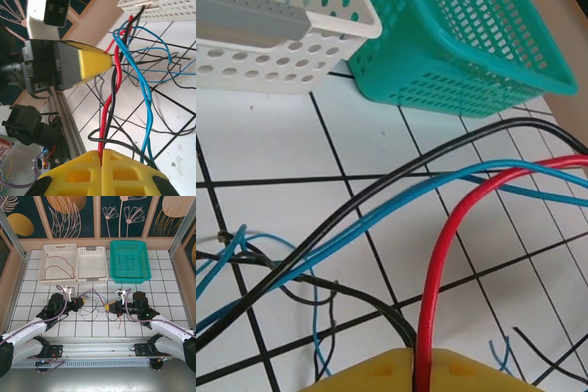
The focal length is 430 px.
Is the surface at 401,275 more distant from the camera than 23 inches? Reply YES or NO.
NO

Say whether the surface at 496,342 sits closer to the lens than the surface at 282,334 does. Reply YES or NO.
NO

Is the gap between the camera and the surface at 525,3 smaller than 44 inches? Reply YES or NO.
YES

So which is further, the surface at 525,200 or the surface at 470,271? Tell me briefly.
That would be the surface at 525,200.

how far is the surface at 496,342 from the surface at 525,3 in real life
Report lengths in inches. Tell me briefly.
I'd say 14.9 inches.

